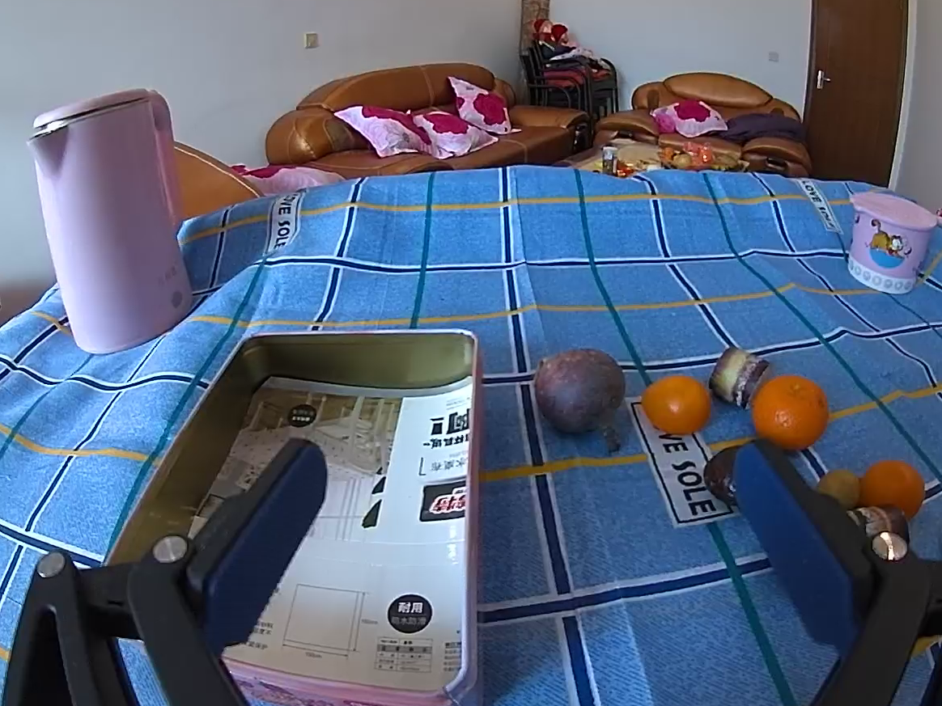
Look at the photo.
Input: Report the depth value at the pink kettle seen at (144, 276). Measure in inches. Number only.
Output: 13.1
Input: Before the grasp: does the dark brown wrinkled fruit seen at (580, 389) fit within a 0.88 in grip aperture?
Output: no
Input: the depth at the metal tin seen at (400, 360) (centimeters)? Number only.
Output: 28.6
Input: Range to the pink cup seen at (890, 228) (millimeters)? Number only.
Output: 392
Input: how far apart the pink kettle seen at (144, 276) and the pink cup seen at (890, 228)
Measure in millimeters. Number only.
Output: 695
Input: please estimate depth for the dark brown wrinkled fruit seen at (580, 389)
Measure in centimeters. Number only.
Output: 25.0
